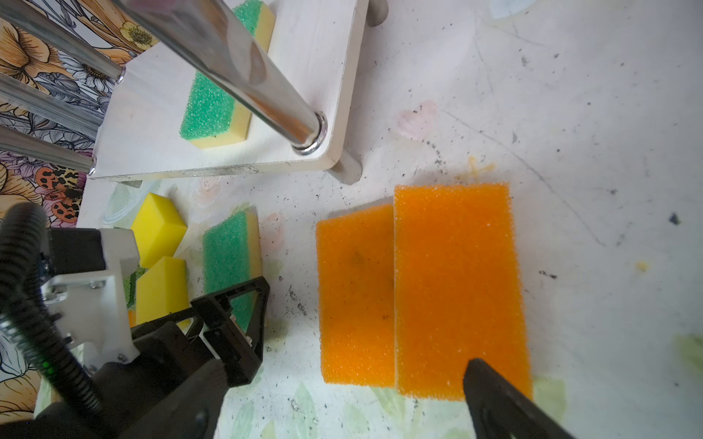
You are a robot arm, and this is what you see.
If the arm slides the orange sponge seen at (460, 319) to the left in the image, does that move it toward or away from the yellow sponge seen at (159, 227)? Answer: Toward
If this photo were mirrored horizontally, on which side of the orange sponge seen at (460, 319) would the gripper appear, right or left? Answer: Right
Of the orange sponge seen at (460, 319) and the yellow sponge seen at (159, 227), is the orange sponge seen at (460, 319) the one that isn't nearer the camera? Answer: No
